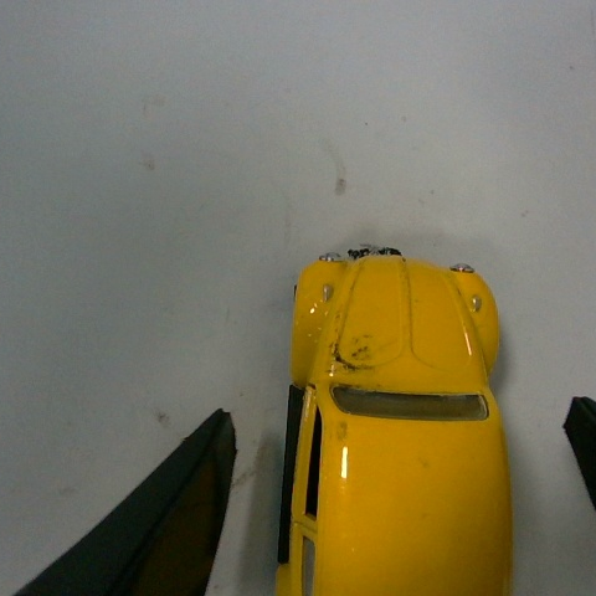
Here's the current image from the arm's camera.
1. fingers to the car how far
0.8 centimeters
